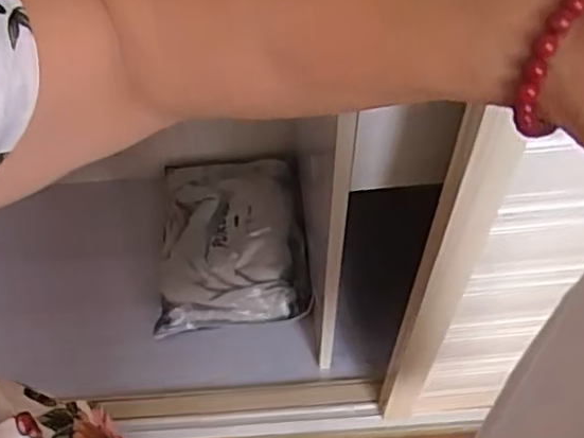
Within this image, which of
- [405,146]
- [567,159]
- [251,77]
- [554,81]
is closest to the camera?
[554,81]

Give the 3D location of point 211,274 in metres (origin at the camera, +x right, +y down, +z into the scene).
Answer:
(-0.157, 0.107, 1.241)

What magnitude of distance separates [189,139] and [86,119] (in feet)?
3.672

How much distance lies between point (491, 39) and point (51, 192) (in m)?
1.490

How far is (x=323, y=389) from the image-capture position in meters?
1.180

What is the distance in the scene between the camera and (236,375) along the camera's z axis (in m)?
1.261

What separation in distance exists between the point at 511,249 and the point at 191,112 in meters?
0.564

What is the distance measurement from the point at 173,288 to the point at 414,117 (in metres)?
0.666

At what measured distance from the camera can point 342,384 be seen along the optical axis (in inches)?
46.45

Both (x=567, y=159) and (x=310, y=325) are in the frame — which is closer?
(x=567, y=159)

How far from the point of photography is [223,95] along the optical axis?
26.1 centimetres

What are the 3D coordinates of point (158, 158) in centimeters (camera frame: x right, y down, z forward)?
(-30.1, -13.6, 144.0)

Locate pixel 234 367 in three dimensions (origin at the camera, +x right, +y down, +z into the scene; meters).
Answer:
(-0.114, 0.294, 1.263)

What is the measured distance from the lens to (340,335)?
126.3 cm

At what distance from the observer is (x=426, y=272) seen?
80.4 centimetres

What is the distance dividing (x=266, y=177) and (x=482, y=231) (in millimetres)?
707

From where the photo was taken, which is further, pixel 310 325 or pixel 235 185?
pixel 235 185

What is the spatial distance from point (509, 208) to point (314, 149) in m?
0.663

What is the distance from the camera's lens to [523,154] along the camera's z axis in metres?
0.613

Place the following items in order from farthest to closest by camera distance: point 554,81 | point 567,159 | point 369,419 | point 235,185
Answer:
point 235,185
point 369,419
point 567,159
point 554,81

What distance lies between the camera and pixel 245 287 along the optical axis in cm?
124.0

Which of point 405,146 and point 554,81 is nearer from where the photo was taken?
point 554,81

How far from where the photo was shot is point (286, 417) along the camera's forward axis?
1.165 m
